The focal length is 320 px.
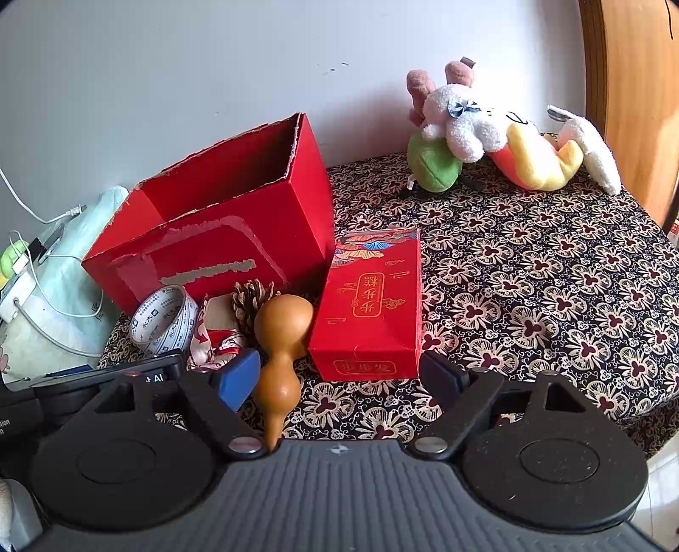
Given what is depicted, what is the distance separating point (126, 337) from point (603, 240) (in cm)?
63.2

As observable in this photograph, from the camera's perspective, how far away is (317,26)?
369mm

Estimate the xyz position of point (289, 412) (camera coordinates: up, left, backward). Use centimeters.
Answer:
(-10.9, 4.3, -23.6)

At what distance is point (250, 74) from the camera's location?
0.423 m

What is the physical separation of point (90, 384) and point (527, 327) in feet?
1.017

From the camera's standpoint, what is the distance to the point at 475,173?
41.1cm

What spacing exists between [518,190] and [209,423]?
1.404 feet

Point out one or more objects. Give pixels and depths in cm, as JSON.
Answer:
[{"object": "bench", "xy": [551, 276], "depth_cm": 26.0}, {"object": "gold-lettered red packet", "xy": [374, 309], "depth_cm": 24.4}]

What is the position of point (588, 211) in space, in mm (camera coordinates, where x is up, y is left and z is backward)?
(83, -308, -300)

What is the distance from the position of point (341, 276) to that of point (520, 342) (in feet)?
0.546

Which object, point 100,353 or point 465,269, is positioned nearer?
point 465,269

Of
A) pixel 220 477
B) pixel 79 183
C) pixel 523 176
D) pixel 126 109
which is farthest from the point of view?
pixel 79 183

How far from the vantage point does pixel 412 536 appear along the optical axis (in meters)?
0.034

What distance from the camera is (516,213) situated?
333mm

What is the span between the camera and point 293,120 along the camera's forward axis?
38.3 cm

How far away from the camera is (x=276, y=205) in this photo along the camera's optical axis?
0.263 meters

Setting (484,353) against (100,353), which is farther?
(100,353)

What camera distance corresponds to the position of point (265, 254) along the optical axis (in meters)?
0.300
